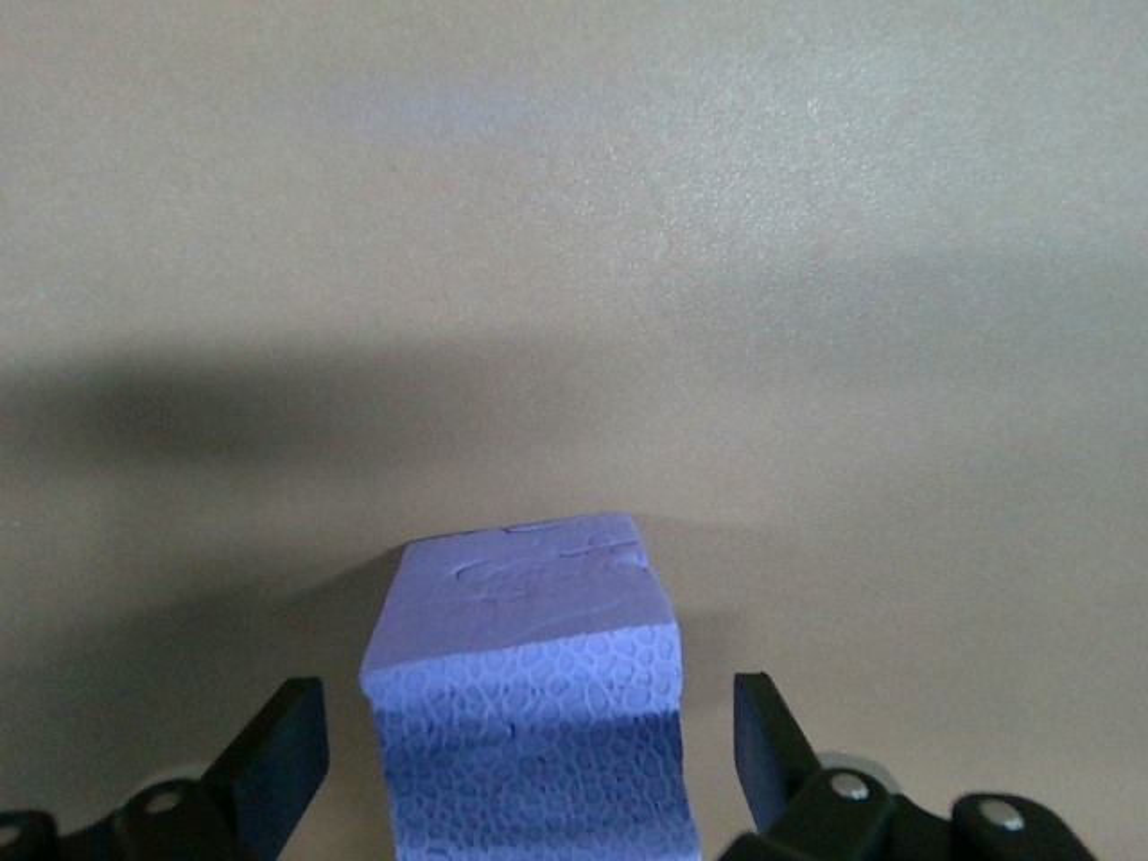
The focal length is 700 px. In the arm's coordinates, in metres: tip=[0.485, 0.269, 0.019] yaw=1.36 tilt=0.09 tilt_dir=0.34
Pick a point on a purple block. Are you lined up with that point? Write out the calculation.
Purple block: at (524, 662)
Spot straight below the gripper: (532, 686)
Offset right in the image ~ -0.001 m
Offset up in the image ~ 0.026 m
Image right, in the arm's axes = (cos(yaw), sin(yaw)) = (cos(1.36), sin(1.36)) = (0.209, 0.978)
Image up, in the arm's axes = (-sin(yaw), cos(yaw)) = (-0.978, 0.209)
Move = offset right * image right + offset up * image up = -0.001 * (0.209, 0.978) + 0.026 * (-0.978, 0.209) = (-0.026, 0.004) m
Target = tip + move = (0.485, 0.269) + (-0.026, 0.004) = (0.459, 0.273) m
Distance to move = sqrt((-0.026)**2 + 0.004**2) = 0.026 m
Lined up (within 0.02 m)? 0.026 >= 0.02, so no
